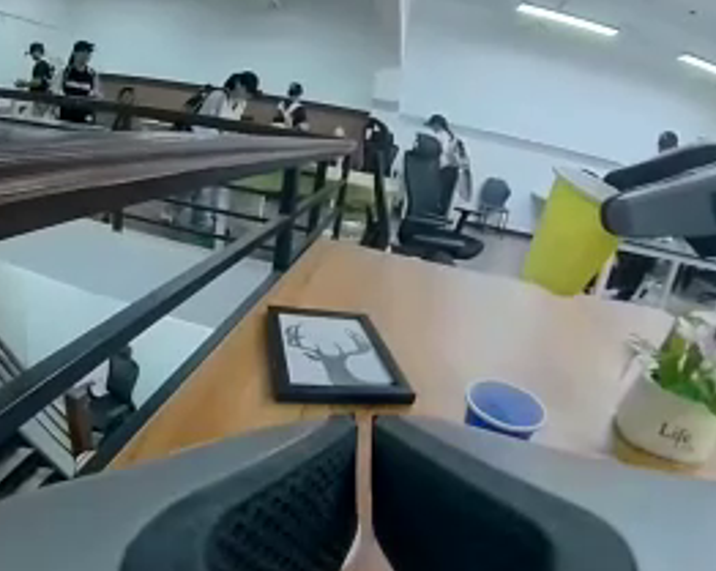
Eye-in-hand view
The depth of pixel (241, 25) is 193.1 in.
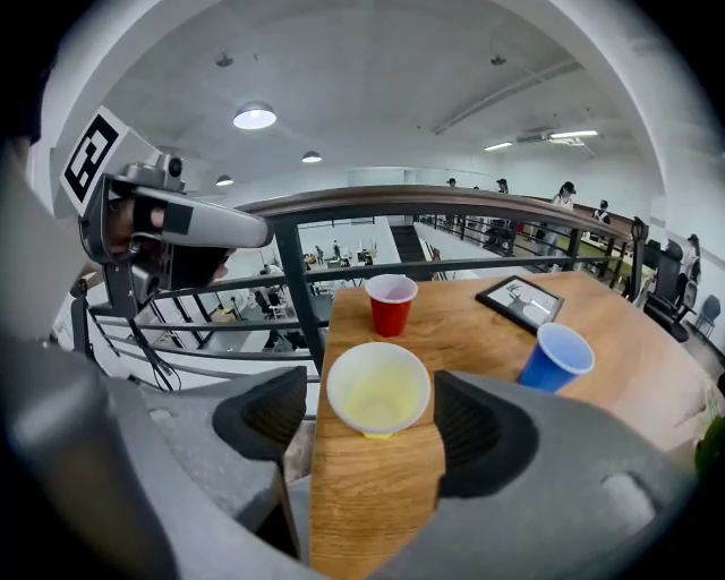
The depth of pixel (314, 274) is 20.3 in.
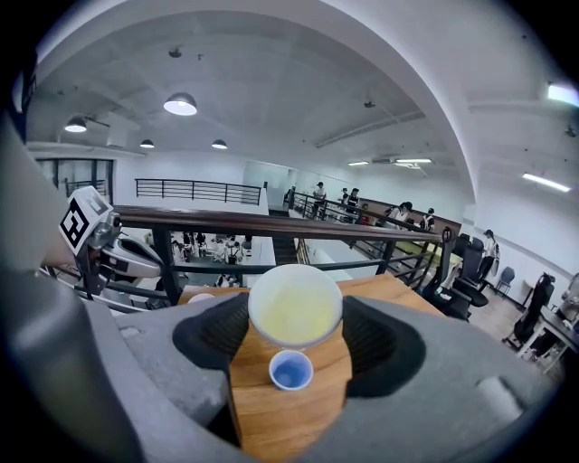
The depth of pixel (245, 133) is 171.0 in.
